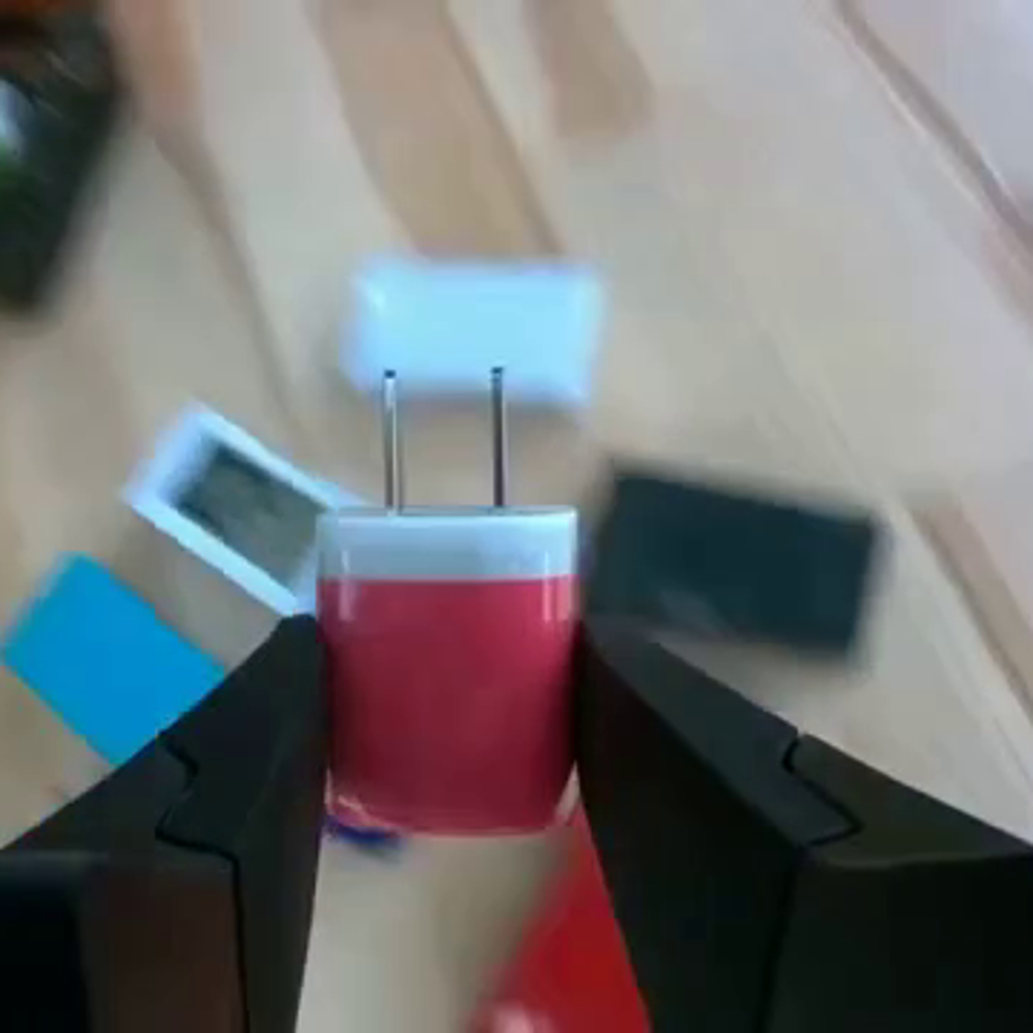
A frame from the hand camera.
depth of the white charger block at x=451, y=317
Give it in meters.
That's 0.246 meters.
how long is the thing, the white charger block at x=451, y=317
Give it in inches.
It comes to about 2.5 inches.
